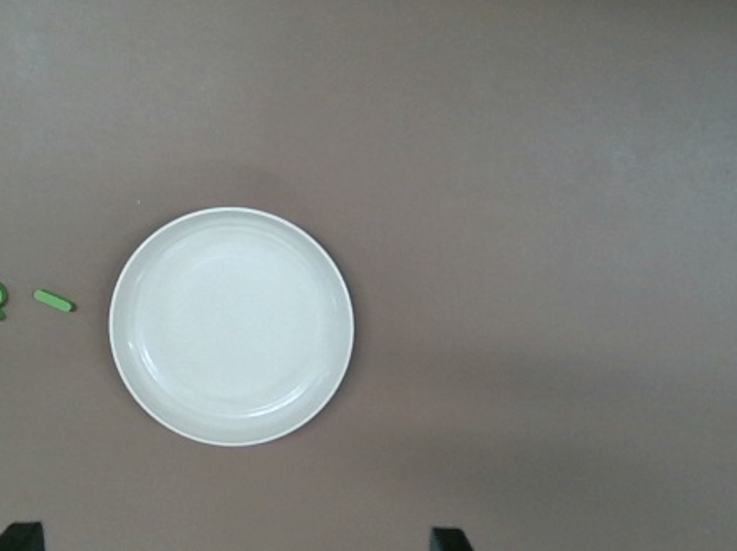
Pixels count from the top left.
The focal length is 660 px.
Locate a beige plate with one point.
[230, 327]

